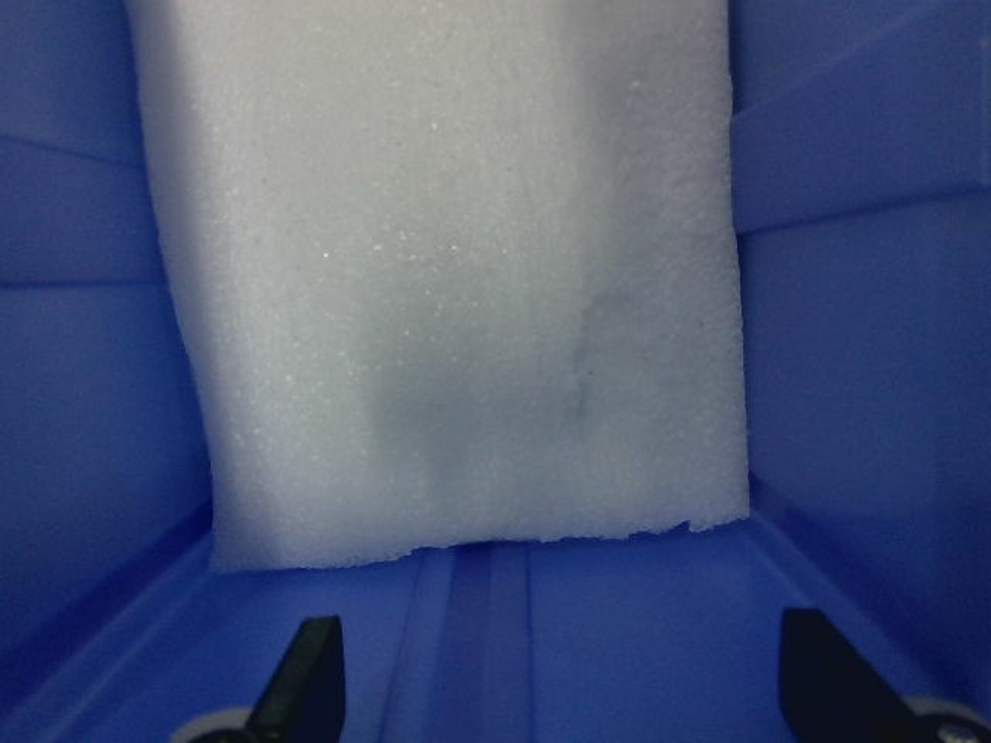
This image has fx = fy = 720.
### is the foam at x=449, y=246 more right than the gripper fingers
no

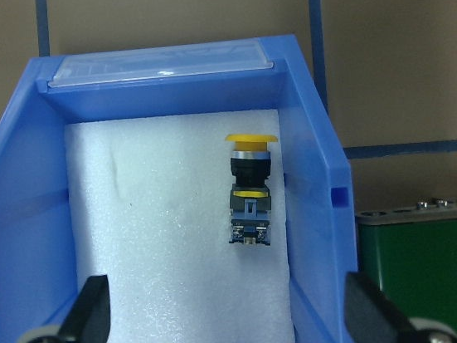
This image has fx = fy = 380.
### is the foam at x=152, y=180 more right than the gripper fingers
no

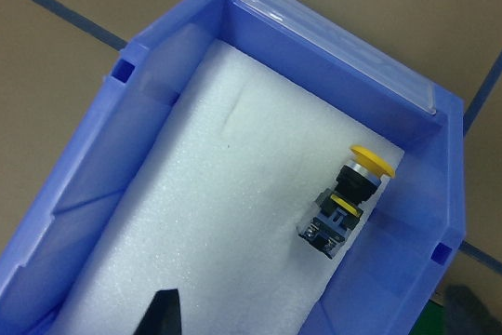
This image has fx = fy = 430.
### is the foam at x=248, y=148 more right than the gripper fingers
no

